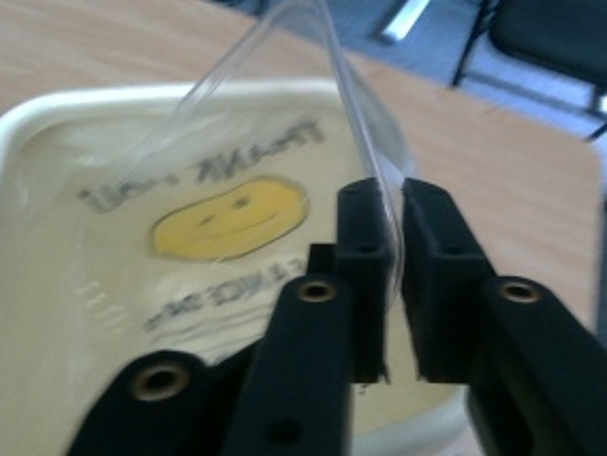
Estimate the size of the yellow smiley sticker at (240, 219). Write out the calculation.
Actual size ≈ 9.3 cm
Endpoints: (156, 254), (304, 194)
Apparent size = √((304 - 156)² + (254 - 194)²) = 160 px
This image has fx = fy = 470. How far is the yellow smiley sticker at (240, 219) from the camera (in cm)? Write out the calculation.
Distance from the camera = focal length × actual size / apparent size = 470 × 9.3 / 160 = 27.3 cm
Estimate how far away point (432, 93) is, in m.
0.458
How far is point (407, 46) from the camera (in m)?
1.593
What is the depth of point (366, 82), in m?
0.453
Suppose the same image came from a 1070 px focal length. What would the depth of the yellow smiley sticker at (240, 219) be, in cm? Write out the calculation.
Distance from the camera = focal length × actual size / apparent size = 1070 × 9.3 / 160 = 62.2 cm
